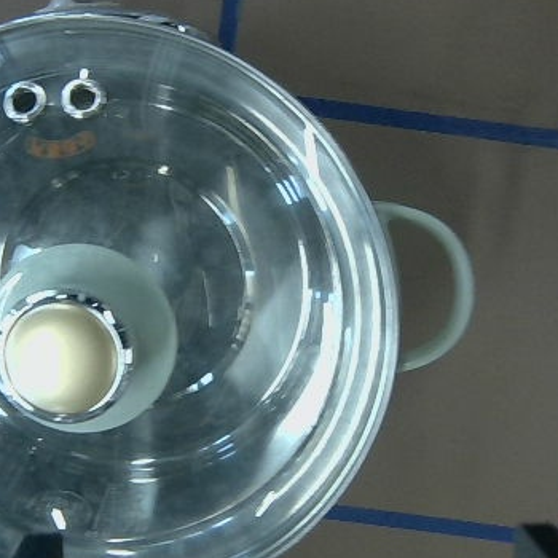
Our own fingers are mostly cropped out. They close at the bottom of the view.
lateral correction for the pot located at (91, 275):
left
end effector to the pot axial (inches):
4.2
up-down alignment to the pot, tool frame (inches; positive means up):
1.9
